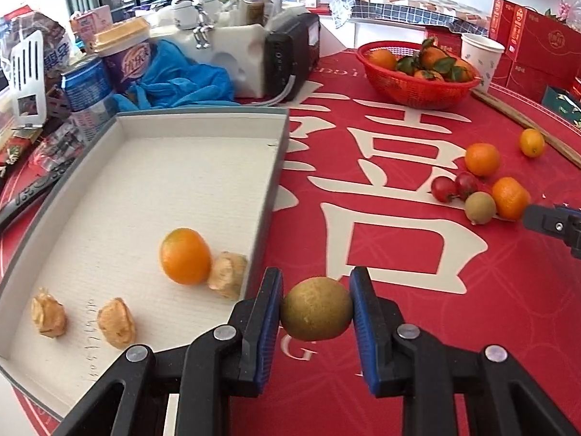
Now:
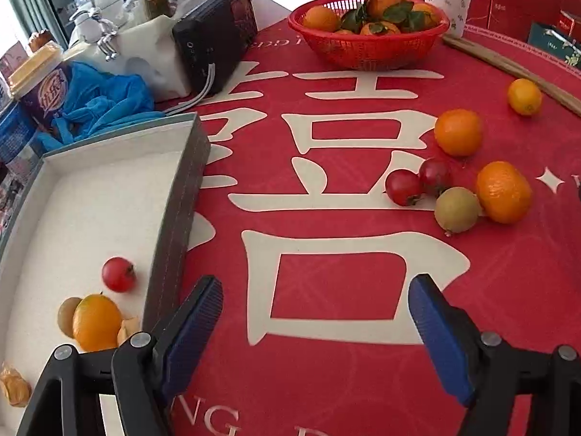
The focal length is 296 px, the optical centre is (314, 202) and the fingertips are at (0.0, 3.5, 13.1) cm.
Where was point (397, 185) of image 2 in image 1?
[440, 186]
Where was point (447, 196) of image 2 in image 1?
[474, 197]
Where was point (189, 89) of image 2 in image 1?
[264, 92]
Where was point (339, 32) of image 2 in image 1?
[397, 72]
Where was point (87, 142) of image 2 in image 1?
[173, 112]
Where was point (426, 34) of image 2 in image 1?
[462, 86]
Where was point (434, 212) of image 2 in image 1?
[464, 208]
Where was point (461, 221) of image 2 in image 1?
[483, 213]
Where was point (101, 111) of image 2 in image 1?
[188, 89]
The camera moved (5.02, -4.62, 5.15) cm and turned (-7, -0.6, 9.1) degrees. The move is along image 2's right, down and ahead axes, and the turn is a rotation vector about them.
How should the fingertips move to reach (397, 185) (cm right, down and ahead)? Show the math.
Same point in image 1: (440, 186)
Lens distortion: too large to triangulate
Depth by eye ≈ 16.5 cm
Right of the camera ≈ 4.8 cm
Down from the camera ≈ -1.0 cm
Offset = (right, down, depth) − fingertips = (4.8, -1.0, 16.5) − (0.0, 3.5, 13.1) = (4.8, -4.5, 3.4) cm
Between the fingers? no
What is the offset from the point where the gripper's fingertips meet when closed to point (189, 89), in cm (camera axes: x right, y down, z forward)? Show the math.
Same point in image 1: (264, 92)
Lens distortion: too large to triangulate
Depth by eye ≈ 27.8 cm
Right of the camera ≈ -13.3 cm
Down from the camera ≈ -12.0 cm
Offset = (right, down, depth) − fingertips = (-13.3, -12.0, 27.8) − (0.0, 3.5, 13.1) = (-13.3, -15.5, 14.7) cm
Between the fingers? no
